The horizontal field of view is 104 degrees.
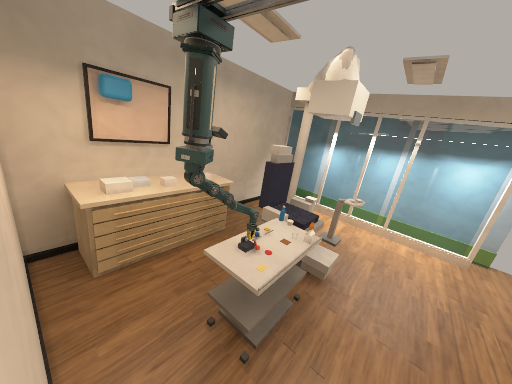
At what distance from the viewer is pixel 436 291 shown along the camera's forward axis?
9.989 feet

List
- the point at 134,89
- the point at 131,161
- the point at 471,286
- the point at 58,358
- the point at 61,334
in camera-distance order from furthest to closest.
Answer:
the point at 471,286 > the point at 131,161 > the point at 134,89 > the point at 61,334 > the point at 58,358

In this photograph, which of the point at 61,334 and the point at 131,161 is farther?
the point at 131,161

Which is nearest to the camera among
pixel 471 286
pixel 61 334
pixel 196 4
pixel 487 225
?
pixel 196 4

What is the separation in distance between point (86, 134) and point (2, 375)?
9.858ft

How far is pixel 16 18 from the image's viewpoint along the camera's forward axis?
1.83 metres

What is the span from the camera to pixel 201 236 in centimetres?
343.8

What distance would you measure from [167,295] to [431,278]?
4.08m

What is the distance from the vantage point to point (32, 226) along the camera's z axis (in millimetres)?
2342

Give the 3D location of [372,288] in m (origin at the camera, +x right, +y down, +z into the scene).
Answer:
(1.677, 1.389, 2.885)

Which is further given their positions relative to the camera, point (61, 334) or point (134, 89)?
point (134, 89)

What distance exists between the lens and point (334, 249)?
3753mm

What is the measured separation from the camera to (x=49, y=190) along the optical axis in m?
2.36

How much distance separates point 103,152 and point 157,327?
7.317 ft

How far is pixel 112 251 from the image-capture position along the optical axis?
2.35 metres

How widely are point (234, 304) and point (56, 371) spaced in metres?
1.36

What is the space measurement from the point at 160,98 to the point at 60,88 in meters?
1.07

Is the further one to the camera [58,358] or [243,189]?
[243,189]

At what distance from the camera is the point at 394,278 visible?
319.1 centimetres

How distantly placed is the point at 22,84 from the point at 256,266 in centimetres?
286.1

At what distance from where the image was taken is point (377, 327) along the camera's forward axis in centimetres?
227.4

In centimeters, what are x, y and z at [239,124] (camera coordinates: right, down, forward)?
(-35.7, -146.1, 434.0)

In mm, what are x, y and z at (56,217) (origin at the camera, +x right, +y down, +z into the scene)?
(-2471, 316, 2483)
